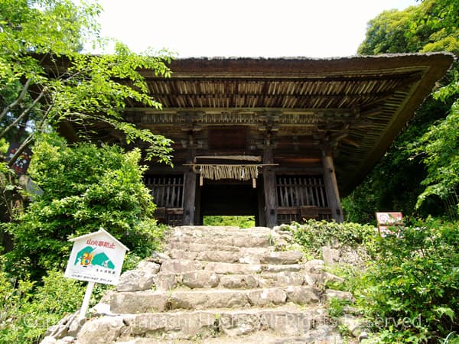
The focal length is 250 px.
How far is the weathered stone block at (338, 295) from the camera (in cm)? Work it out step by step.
Edge pixels: (325, 294), (351, 295)
Actual size ~ 34.4 cm
Size in pixels = sqrt((351 - 325)**2 + (295 - 294)**2) = 26 px
Depth = focal length * actual size / size in pixels = 250 * 34.4 / 26 = 330.8 cm
